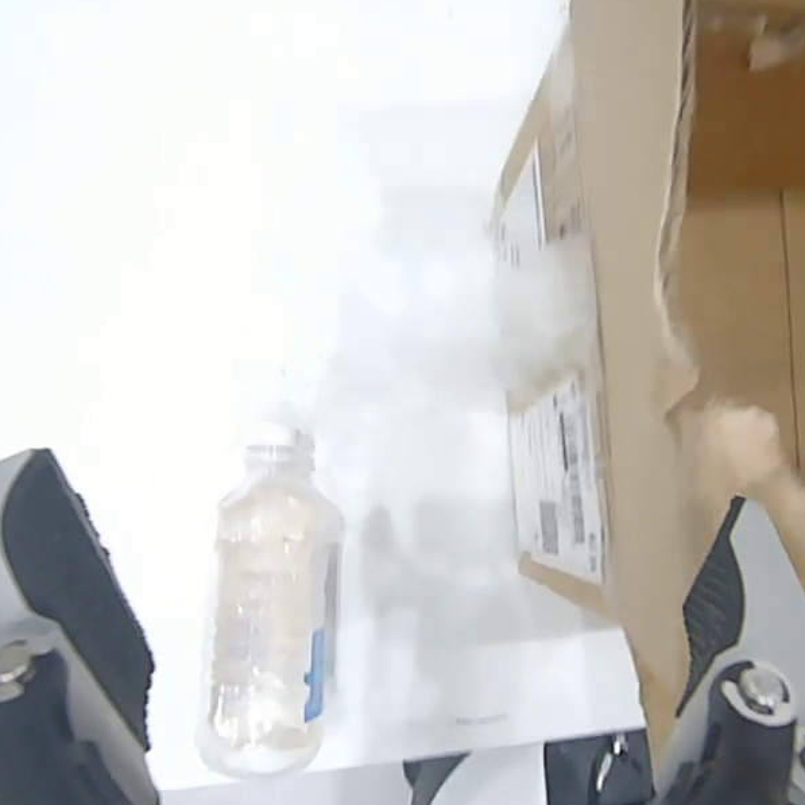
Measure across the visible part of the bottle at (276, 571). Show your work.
Actual size ~ 18.8 cm
Opposite edges: (258, 772), (289, 427)
Apparent size = sqrt((289 - 258)**2 + (772 - 427)**2) = 346 px
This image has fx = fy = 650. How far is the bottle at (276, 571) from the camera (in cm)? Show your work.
Depth = focal length * actual size / apparent size = 650 * 18.8 / 346 = 35.3 cm
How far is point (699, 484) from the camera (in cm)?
13.6
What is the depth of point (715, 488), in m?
0.134
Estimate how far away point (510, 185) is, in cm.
34.9
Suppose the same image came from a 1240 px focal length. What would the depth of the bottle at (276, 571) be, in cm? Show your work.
Depth = focal length * actual size / apparent size = 1240 * 18.8 / 346 = 67.4 cm
